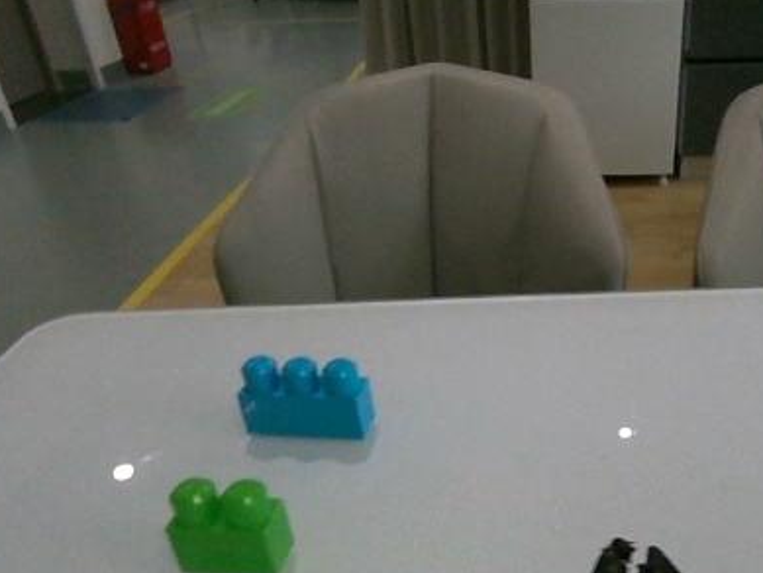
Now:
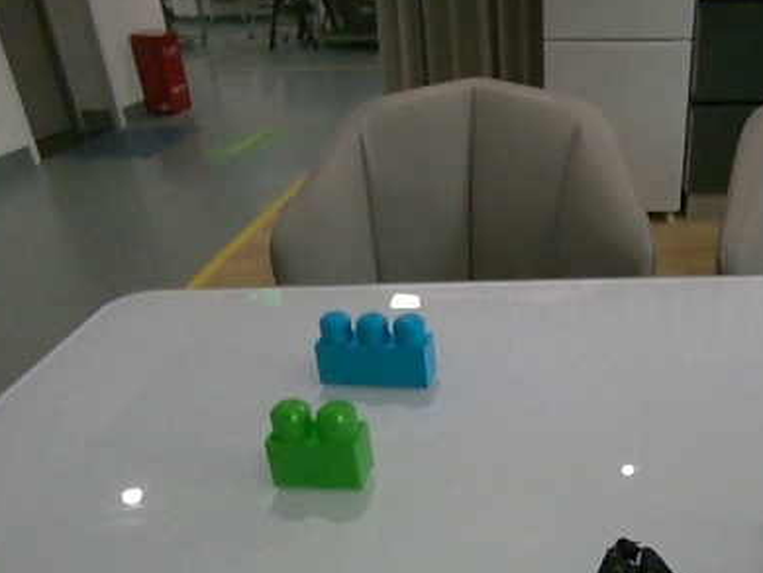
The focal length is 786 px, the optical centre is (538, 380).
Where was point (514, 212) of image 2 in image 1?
[479, 212]
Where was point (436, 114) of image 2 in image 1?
[392, 105]
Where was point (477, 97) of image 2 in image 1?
[436, 86]
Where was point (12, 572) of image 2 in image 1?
out of view
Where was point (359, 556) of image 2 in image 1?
out of view
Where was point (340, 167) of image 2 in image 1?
[289, 166]
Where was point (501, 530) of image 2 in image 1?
out of view
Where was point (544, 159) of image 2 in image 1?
[509, 154]
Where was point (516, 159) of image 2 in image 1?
[479, 154]
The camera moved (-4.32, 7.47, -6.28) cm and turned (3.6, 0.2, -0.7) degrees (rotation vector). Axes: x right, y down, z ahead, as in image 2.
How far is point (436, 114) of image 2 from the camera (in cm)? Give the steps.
Match in image 1: (392, 105)
Lens distortion: small
Corrected for the turn = (392, 105) rotated by (-3.6, -0.2, 0.7) degrees = (395, 157)
Parallax in y = 157 - 114 = 43 px
Pixels from centre = 157 - 380 = -223 px
Depth = (focal length · move down - pixels from centre · move ahead) / parallax = (786 · 7.47 - (-223) · (-6.28)) / 43 = (5871.42 - 1400.44) / 43 = 4470.98 / 43 = 104.0 cm
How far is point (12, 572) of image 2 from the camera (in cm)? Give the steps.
Match in image 1: out of view, so can't triangulate
Depth by eye ≈ 48.4 cm
